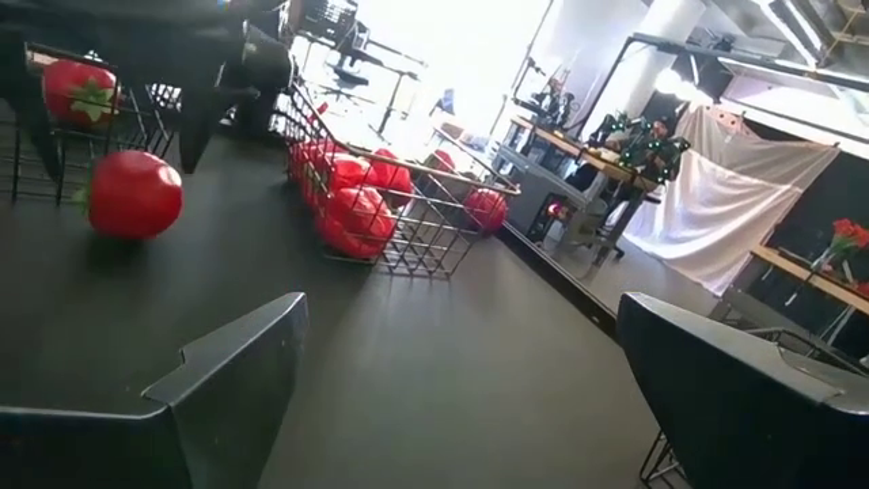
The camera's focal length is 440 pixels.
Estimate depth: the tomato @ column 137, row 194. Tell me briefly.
The tomato @ column 137, row 194 is at a depth of 12.5 inches.

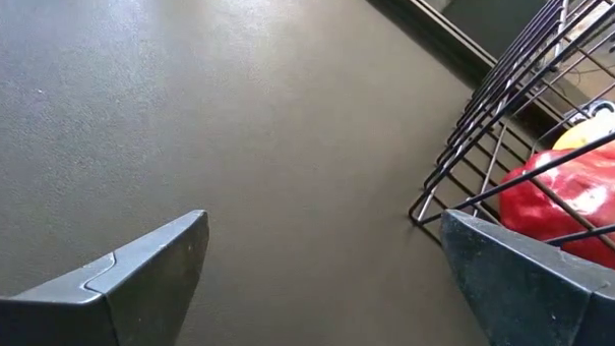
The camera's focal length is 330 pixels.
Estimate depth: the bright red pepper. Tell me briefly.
The bright red pepper is at a depth of 5.9 inches.

